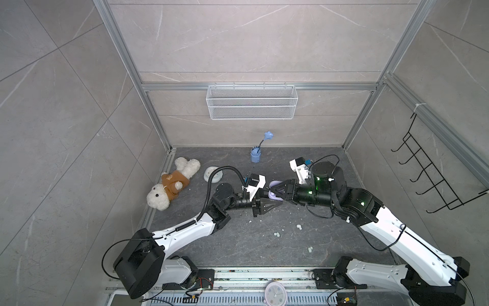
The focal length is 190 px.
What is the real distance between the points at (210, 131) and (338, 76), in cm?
76.1
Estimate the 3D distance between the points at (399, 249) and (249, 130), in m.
0.918
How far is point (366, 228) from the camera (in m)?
0.441
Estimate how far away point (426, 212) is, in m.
0.642
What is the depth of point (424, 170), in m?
0.701
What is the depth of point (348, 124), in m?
1.131
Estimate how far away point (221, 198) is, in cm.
56.5
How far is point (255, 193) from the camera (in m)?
0.595
